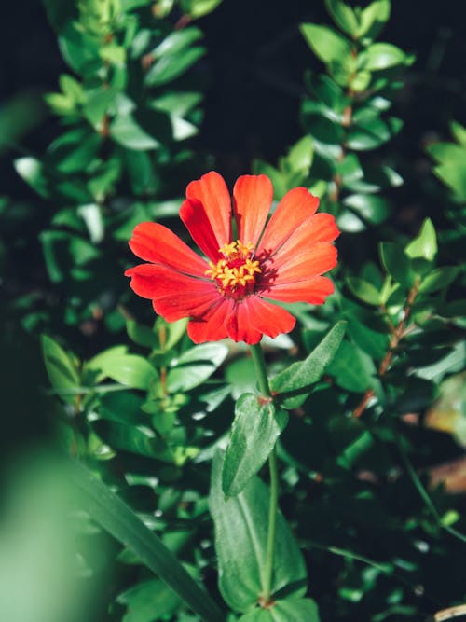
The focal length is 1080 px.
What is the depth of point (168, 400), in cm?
33.4
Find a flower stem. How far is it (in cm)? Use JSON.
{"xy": [273, 479], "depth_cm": 30.0}
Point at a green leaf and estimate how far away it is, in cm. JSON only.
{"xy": [250, 545], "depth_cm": 33.4}
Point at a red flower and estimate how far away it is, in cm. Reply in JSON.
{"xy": [237, 259], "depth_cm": 32.8}
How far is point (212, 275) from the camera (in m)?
0.325
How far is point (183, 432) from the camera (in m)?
0.336
